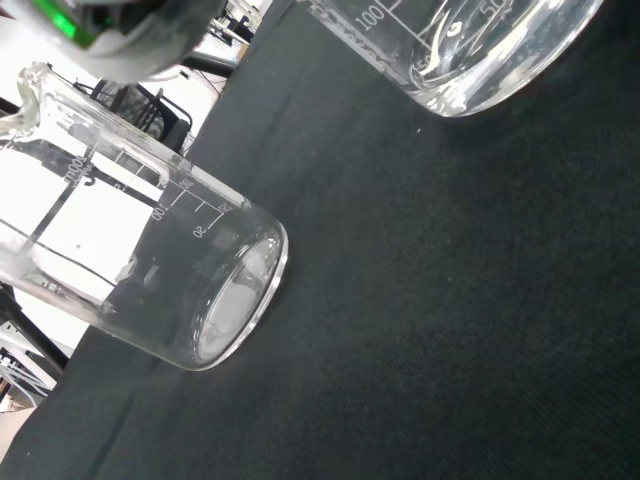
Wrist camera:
Input: How far is the point at (546, 299) from me, looking through this camera? No need to be exact.
Output: It's roughly 10 cm from the lens.
Input: Who is nearer to the camera, the point at (235, 437) or the point at (77, 401)?
Output: The point at (235, 437) sits closer.
Input: Is the distance from the camera to the point at (346, 135) smaller than the distance from the camera to the point at (195, 151)?
Output: yes
